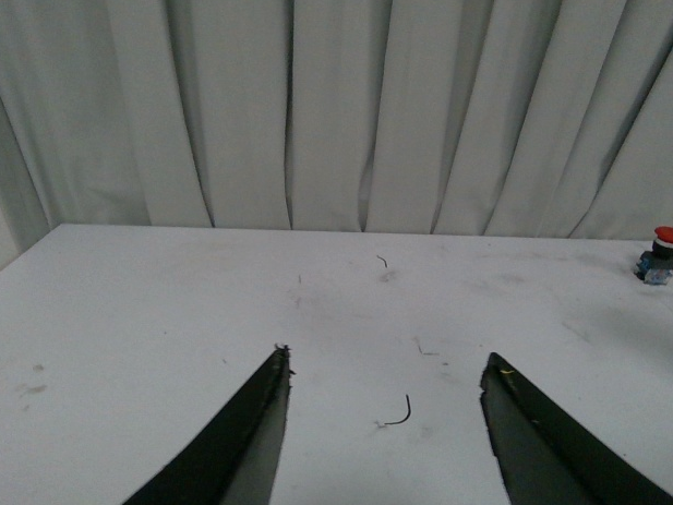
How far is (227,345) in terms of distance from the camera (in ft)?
1.562

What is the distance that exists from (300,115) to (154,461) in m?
0.432

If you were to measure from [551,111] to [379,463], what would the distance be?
1.592 feet

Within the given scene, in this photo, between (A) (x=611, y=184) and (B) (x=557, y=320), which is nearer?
(B) (x=557, y=320)

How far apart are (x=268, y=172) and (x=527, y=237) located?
42.8 centimetres

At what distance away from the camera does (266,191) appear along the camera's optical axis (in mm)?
649

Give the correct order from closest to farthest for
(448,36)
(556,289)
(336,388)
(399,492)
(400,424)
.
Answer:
(399,492), (400,424), (336,388), (448,36), (556,289)

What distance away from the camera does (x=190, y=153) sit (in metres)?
0.609

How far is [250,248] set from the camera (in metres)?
0.652

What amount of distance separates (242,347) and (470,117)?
1.360 feet

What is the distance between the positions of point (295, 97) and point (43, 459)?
1.526ft

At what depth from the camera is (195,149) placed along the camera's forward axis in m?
0.617

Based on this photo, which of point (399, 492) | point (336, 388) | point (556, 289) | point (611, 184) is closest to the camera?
point (399, 492)

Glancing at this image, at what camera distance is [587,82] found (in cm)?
54.3

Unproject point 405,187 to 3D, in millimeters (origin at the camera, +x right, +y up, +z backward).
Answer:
(102, 97, -646)

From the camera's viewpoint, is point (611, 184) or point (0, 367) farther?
point (611, 184)

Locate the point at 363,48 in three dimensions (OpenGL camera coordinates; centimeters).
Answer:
(3.4, 25.1, -53.6)

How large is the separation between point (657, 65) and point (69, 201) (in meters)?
0.851

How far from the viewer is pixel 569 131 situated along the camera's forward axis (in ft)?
1.904

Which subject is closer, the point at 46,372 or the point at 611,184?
the point at 46,372

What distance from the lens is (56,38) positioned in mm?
539

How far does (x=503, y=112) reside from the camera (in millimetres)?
584

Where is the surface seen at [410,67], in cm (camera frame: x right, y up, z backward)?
(9.3, 23.1, -54.2)
